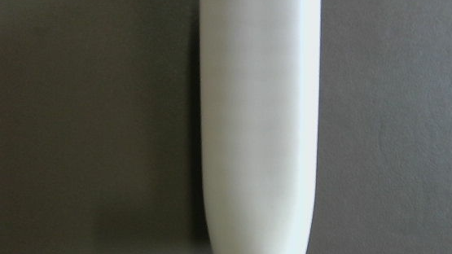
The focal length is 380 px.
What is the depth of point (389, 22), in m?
0.18
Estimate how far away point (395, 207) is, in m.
0.18
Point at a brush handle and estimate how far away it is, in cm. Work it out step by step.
Pixel: (258, 20)
Edge pixels: (203, 170), (315, 170)
Apparent size = 315 - 203 = 112 px
Real size ≈ 3.9 cm
Distance = focal length × real size / apparent size = 380 × 3.9 / 112 = 13.2 cm
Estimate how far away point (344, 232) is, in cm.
18.3
